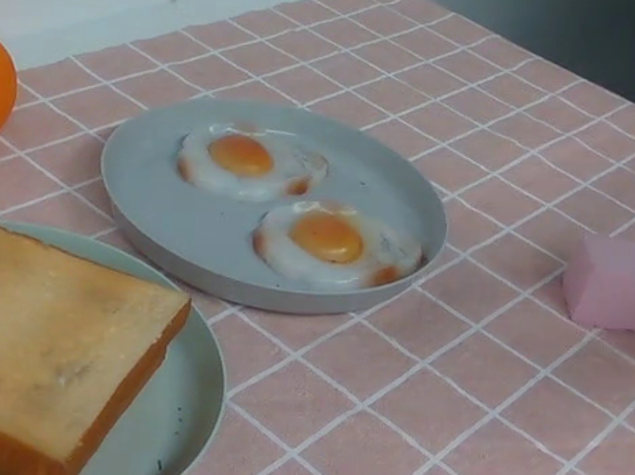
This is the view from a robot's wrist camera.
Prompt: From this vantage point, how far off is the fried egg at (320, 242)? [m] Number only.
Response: 0.62

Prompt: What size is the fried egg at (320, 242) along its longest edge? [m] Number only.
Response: 0.09

